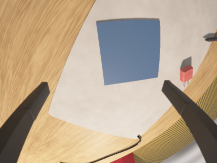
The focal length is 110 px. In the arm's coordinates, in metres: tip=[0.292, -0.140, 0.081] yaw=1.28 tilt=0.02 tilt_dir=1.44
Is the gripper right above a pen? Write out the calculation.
Pen: pixel (214, 39)
Spot straight below the gripper: (101, 57)
Error right in the picture ≈ 0.273 m
Error up in the picture ≈ 0.064 m
Picture right, in the arm's axes = (cos(yaw), sin(yaw)) = (cos(1.28), sin(1.28)) = (0.287, 0.958)
Picture up, in the arm's axes = (-sin(yaw), cos(yaw)) = (-0.958, 0.287)
Move = error right × picture right + error up × picture up = 0.273 × (0.287, 0.958) + 0.064 × (-0.958, 0.287) = (0.017, 0.280) m
New position = tip + move = (0.292, -0.140) + (0.017, 0.280) = (0.309, 0.140) m
Distance to move = √(0.017² + 0.280²) = 0.281 m
Lined up (within 0.02 m)? 0.281 ≥ 0.02, so no
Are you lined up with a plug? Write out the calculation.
Plug: pixel (186, 74)
Spot straight below the gripper: (101, 57)
Error right in the picture ≈ 0.177 m
Error up in the picture ≈ -0.026 m
Picture right, in the arm's axes = (cos(yaw), sin(yaw)) = (cos(1.28), sin(1.28)) = (0.287, 0.958)
Picture up, in the arm's axes = (-sin(yaw), cos(yaw)) = (-0.958, 0.287)
Move = error right × picture right + error up × picture up = 0.177 × (0.287, 0.958) + (-0.026) × (-0.958, 0.287) = (0.076, 0.162) m
New position = tip + move = (0.292, -0.140) + (0.076, 0.162) = (0.368, 0.022) m
Distance to move = √(0.076² + 0.162²) = 0.179 m
Lined up (within 0.02 m)? 0.179 ≥ 0.02, so no
